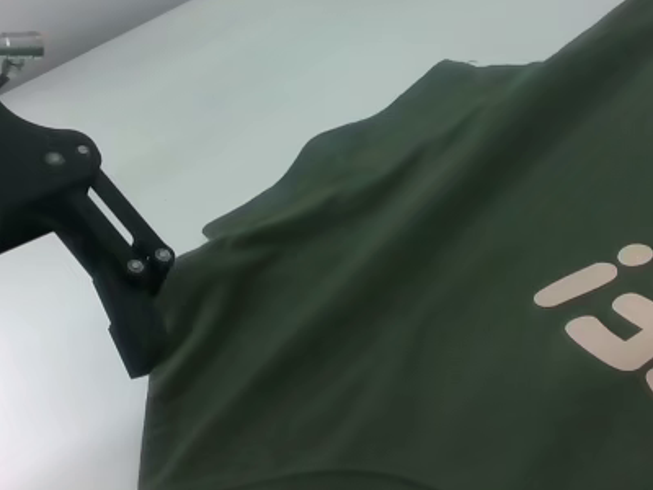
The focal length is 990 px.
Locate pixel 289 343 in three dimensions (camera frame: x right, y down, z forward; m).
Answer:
(-0.016, 0.042, 0.425)

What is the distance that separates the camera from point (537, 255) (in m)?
0.43

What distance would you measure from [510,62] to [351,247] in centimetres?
17.0

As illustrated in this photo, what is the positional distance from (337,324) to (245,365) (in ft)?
0.14

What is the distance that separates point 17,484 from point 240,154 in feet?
0.79

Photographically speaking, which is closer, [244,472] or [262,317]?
[244,472]

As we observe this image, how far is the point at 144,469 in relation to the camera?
395 millimetres

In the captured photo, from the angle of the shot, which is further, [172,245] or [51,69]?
[51,69]

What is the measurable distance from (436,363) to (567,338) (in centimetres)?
5.1

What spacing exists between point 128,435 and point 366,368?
0.348ft

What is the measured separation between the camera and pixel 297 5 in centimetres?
73.5

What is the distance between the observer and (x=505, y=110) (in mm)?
509

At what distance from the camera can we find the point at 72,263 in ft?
1.79

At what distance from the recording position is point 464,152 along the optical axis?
19.45 inches

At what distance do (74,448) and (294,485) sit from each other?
0.11 m

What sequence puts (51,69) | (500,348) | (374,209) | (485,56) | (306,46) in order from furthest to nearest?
(51,69) > (306,46) > (485,56) > (374,209) > (500,348)

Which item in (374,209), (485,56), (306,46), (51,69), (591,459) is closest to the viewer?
(591,459)

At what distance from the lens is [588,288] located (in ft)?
1.32

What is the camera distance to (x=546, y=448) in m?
0.35

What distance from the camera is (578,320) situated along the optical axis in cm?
39.1

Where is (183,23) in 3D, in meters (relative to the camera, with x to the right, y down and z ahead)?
(-0.115, -0.178, 0.788)

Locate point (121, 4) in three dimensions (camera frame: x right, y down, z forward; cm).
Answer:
(-17.0, -19.9, 81.0)
